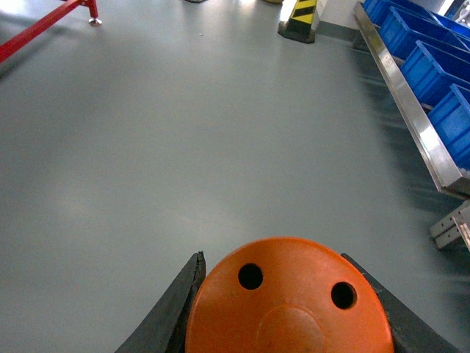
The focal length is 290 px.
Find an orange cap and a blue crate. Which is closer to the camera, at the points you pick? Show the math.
Orange cap: at (283, 294), depth ≈ 6.7 cm
Blue crate: at (449, 118), depth ≈ 128.6 cm
Depths: 6.7 < 128.6
Closer: orange cap
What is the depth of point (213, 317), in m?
0.061
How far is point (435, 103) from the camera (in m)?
1.490
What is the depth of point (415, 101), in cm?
147.2
